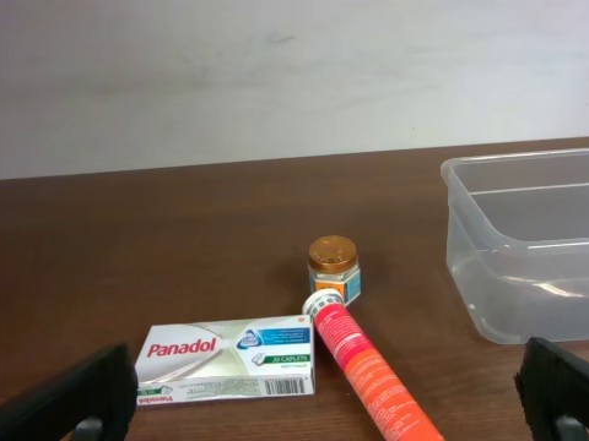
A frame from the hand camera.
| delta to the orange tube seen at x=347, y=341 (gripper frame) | Right 13 millimetres, down 120 millimetres, forward 137 millimetres. |
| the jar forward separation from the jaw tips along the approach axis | 198 millimetres. |
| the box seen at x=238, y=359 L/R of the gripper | Left. |
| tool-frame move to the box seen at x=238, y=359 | Left 60 millimetres, down 127 millimetres, forward 127 millimetres. |
